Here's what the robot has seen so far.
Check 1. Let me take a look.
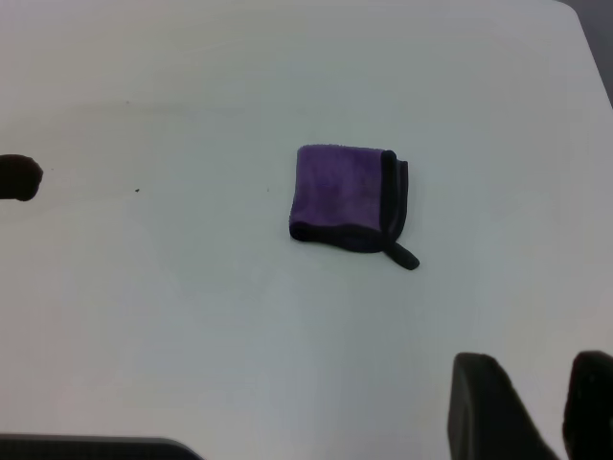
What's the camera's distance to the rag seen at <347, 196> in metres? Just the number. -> 0.567
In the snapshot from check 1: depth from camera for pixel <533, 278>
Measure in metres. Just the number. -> 0.541
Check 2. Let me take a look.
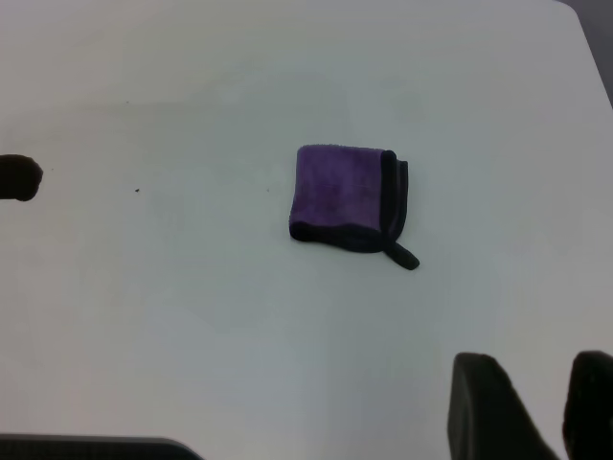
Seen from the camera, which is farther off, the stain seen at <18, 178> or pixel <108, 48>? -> pixel <108, 48>
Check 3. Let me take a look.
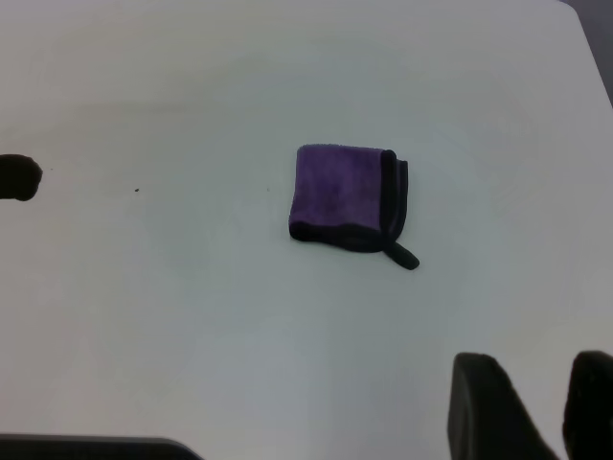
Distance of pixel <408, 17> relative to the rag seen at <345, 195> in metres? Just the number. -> 0.310
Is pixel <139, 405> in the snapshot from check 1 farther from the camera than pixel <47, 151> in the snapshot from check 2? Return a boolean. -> false
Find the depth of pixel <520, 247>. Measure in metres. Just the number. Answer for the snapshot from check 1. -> 0.559
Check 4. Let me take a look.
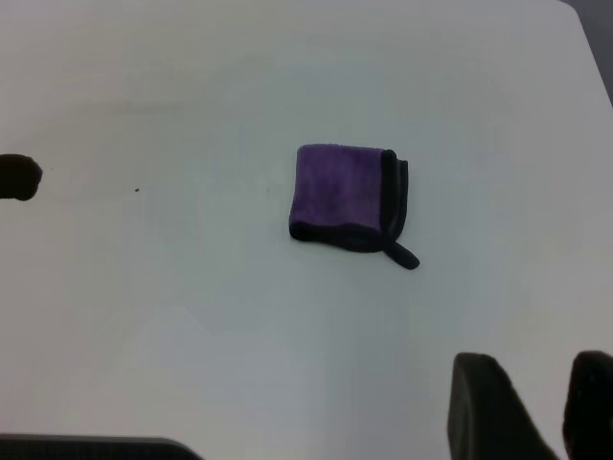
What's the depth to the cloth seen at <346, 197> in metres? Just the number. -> 0.566
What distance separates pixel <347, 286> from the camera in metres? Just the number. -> 0.535
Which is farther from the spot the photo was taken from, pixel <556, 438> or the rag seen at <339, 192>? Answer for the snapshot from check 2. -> rag seen at <339, 192>
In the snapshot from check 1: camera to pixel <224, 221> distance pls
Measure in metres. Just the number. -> 0.572
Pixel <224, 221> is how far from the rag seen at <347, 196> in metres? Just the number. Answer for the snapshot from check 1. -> 0.123
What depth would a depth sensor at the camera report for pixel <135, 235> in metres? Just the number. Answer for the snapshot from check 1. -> 0.563
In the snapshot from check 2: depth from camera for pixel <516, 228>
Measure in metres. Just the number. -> 0.571
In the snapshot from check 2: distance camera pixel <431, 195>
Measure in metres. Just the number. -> 0.592
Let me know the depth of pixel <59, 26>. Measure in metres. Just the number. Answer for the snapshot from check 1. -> 0.728
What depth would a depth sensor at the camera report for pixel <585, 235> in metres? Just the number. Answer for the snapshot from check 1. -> 0.567
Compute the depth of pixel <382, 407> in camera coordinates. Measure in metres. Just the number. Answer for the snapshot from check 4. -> 0.475
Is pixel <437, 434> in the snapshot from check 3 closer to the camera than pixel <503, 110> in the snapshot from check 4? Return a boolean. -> true
